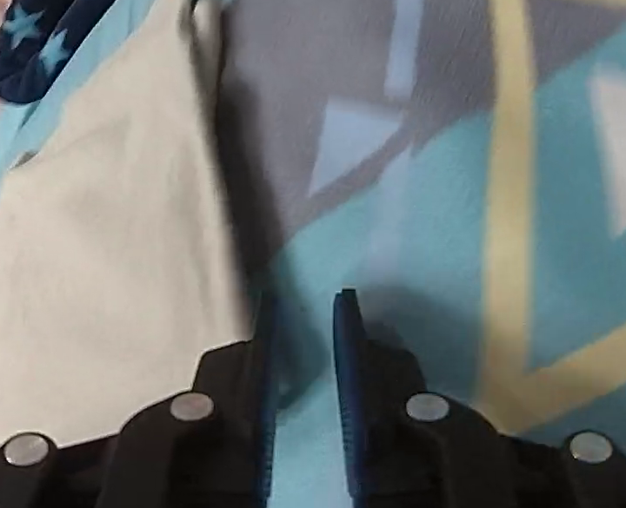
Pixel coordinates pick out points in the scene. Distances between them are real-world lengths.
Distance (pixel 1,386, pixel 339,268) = 263 mm.
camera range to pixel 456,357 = 117 mm.
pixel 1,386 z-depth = 291 mm.
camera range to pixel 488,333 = 113 mm.
